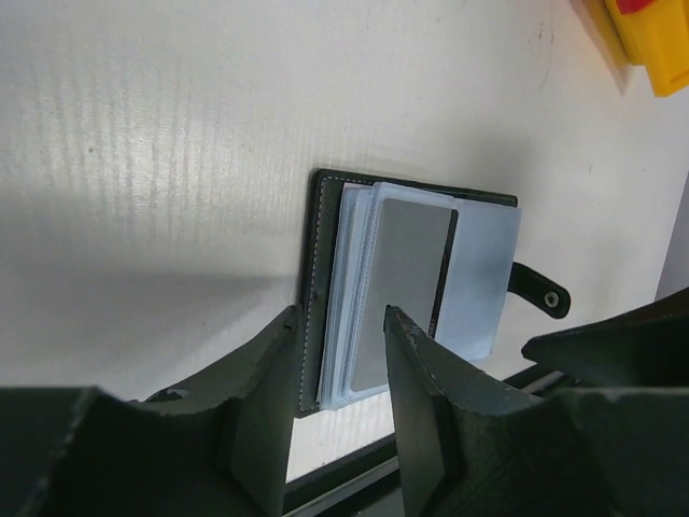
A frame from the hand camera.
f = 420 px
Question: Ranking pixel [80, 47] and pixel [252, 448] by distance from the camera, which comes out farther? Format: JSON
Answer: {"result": "pixel [80, 47]"}

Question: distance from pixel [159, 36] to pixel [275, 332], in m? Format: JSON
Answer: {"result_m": 0.084}

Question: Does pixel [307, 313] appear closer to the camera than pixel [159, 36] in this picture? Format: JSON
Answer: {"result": false}

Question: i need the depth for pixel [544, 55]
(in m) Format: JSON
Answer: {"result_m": 0.247}

